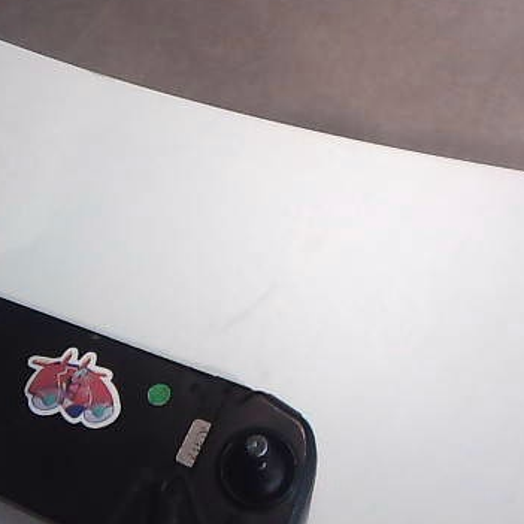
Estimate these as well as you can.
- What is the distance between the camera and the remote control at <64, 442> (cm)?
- About 28.6 centimetres.
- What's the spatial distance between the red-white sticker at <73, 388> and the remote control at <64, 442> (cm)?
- About 2.4 centimetres.
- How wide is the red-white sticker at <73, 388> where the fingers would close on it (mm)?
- About 30 millimetres.
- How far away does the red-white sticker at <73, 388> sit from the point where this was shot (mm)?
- About 300 millimetres.
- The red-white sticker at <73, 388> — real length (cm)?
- About 4.4 centimetres.
